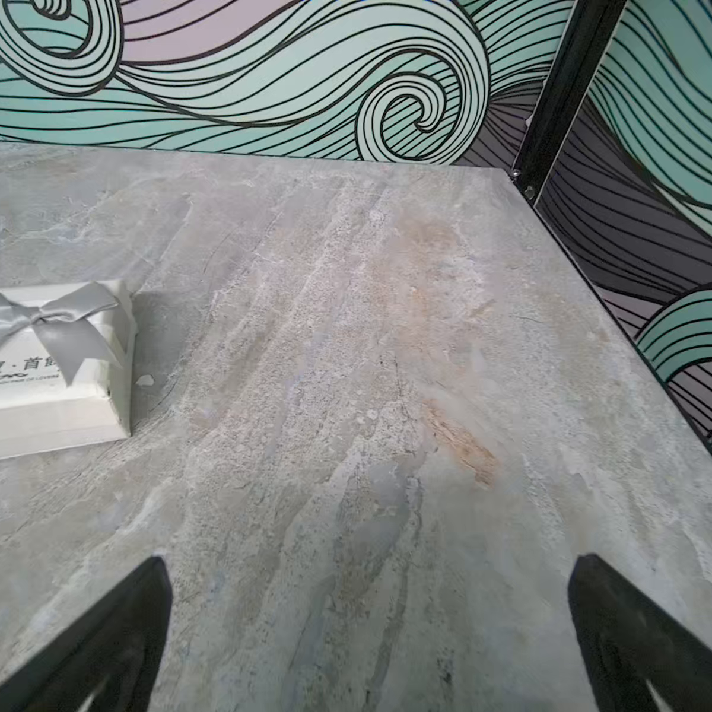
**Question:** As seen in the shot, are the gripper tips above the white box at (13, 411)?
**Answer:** No

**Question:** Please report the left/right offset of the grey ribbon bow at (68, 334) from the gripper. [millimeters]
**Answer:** 130 mm left

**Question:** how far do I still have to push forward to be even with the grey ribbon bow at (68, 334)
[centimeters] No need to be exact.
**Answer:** 10 cm

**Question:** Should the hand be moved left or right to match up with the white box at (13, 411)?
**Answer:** Left

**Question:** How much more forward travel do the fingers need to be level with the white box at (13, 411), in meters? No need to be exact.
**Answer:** 0.07 m

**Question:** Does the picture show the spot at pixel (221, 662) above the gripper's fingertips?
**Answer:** No

